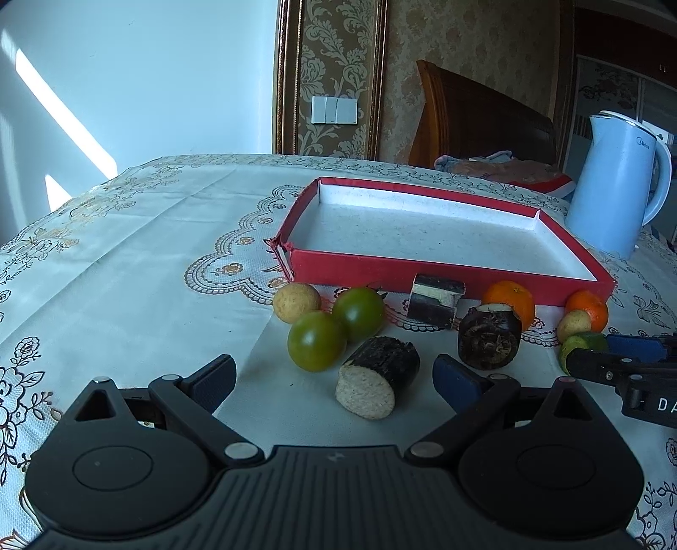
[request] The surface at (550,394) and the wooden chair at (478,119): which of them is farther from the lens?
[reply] My answer is the wooden chair at (478,119).
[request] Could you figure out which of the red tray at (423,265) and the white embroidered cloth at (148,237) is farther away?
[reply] The white embroidered cloth is further away.
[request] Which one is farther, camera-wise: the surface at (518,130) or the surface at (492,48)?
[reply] The surface at (518,130) is further away.
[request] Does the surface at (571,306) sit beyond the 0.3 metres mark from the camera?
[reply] No
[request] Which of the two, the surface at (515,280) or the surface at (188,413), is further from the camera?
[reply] The surface at (515,280).
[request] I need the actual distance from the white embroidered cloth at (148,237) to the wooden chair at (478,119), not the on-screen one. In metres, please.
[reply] Roughly 1.520 metres.
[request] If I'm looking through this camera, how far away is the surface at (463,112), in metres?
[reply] 1.193 metres.
